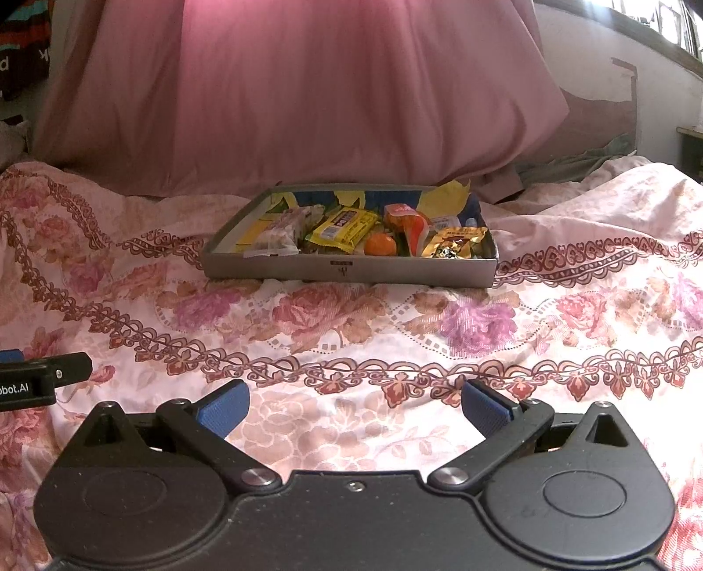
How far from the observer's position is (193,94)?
0.596 m

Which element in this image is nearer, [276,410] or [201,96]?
[276,410]

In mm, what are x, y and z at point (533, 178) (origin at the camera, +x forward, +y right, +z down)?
(601, 387, -271)

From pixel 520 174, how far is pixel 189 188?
78.7 centimetres

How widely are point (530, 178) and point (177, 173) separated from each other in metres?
0.866

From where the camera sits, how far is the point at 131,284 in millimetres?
378

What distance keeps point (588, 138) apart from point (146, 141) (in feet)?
3.905

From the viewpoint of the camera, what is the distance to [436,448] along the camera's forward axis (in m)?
0.194

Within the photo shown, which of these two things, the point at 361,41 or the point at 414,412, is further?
the point at 361,41

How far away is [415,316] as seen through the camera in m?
0.308

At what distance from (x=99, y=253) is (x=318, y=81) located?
561 mm

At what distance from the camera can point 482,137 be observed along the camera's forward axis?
51.9cm

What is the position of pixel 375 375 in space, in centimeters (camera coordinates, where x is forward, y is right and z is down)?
(24.7, 1.5, 5.5)

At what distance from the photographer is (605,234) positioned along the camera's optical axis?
33.6 cm

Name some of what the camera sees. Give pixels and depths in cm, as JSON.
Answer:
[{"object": "pale wrapped bar", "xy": [281, 233], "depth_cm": 35.3}, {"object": "orange packet", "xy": [407, 220], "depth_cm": 33.8}, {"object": "shallow grey tray", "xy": [347, 269], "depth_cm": 34.9}, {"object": "small orange fruit", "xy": [380, 244], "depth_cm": 33.8}, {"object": "big pink pillow", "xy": [299, 97], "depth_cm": 62.1}, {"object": "gold packet", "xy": [453, 242], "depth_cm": 36.8}]

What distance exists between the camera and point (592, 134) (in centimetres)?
58.9

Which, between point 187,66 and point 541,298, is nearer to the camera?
point 541,298

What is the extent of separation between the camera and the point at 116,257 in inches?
16.64
